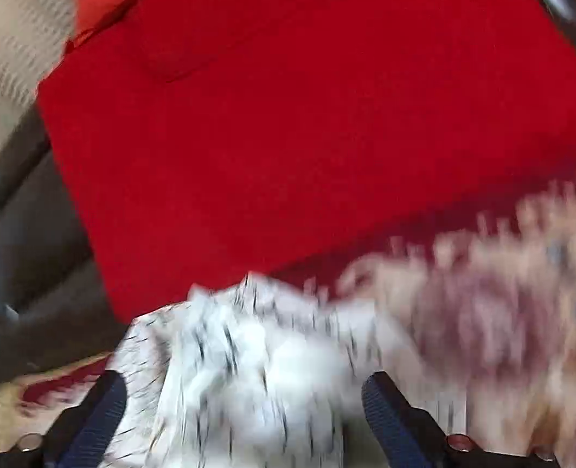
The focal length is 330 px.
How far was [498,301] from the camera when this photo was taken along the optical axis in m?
0.258

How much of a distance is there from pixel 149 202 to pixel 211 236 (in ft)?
0.360

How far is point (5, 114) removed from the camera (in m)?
0.580

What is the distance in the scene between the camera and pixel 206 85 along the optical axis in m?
0.436

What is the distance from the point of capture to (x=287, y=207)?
435mm

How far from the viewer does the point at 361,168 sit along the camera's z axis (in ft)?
1.358

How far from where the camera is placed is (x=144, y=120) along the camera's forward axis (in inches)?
17.83

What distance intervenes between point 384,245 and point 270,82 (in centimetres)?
25.6

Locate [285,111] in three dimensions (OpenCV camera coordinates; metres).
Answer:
(0.000, -0.161, 0.421)

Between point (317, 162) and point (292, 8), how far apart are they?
0.742 feet

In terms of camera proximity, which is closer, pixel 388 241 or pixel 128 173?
pixel 388 241

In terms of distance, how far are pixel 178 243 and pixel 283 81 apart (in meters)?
0.270

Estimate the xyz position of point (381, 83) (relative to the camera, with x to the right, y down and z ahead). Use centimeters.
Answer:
(12.6, -19.6, 39.3)

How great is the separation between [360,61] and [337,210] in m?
0.204

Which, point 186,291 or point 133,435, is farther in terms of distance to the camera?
point 186,291

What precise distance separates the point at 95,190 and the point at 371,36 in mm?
473

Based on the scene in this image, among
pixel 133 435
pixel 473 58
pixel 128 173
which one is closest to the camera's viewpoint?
pixel 133 435

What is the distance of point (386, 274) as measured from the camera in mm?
336

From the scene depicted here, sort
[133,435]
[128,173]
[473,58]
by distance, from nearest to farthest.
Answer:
[133,435]
[473,58]
[128,173]

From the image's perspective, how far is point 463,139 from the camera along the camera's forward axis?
38.0cm

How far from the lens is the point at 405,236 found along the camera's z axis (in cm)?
37.3

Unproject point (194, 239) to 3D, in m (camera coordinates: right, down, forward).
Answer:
(-0.129, 0.007, 0.452)
